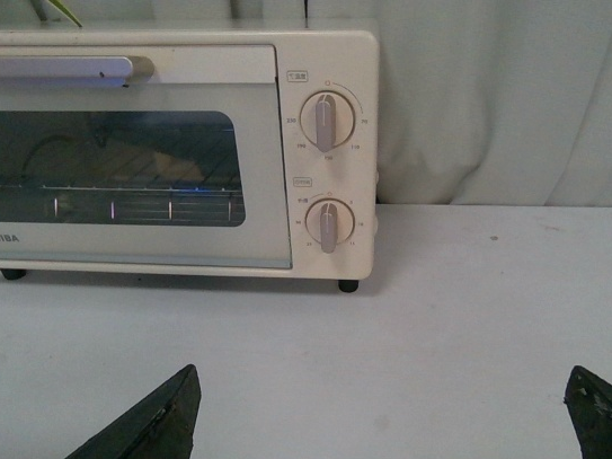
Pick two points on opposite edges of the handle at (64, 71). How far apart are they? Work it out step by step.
Real size ≈ 1.7 cm
Edges: (64, 56), (64, 85)
Apparent size = 85 - 56 = 29 px
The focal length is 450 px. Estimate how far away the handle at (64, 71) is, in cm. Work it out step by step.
Distance from the camera = focal length × real size / apparent size = 450 × 1.7 / 29 = 26.4 cm
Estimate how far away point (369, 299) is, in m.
0.39
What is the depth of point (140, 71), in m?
0.27
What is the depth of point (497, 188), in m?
0.54
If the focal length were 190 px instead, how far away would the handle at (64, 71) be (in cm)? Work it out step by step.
Distance from the camera = focal length × real size / apparent size = 190 × 1.7 / 29 = 11.1 cm
